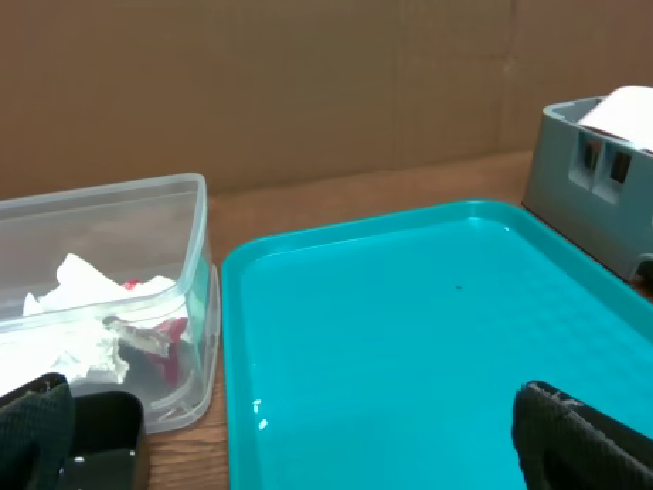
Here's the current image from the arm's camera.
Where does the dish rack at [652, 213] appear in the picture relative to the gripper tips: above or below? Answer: Above
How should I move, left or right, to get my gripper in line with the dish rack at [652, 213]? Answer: Right
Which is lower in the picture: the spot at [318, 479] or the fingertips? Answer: The spot at [318, 479]
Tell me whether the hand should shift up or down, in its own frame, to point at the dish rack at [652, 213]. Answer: Down
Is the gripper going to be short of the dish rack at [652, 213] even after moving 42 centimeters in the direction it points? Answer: No
